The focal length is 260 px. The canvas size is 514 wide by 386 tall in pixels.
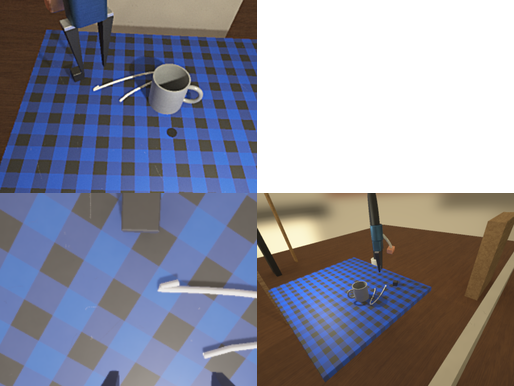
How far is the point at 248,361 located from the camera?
225 millimetres

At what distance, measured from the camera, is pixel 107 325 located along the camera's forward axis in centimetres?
22.5

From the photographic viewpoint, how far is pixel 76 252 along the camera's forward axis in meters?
0.216

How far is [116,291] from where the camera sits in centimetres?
22.0

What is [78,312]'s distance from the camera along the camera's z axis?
8.84 inches
